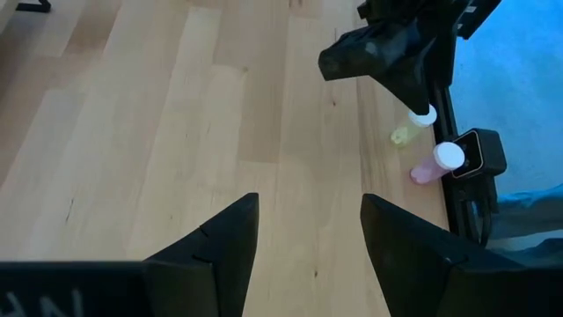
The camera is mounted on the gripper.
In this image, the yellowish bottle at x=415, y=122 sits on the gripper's right.
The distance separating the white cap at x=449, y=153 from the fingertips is 9 inches.
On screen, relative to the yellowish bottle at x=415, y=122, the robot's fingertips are lower.
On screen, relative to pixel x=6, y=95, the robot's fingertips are lower.
